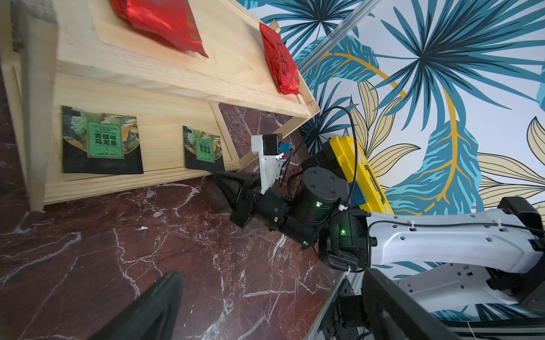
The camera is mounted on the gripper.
the red tea bag at (281, 63) distance from lens: 267 millimeters.
the red tea bag at (281, 63) est. width: 35 millimeters.
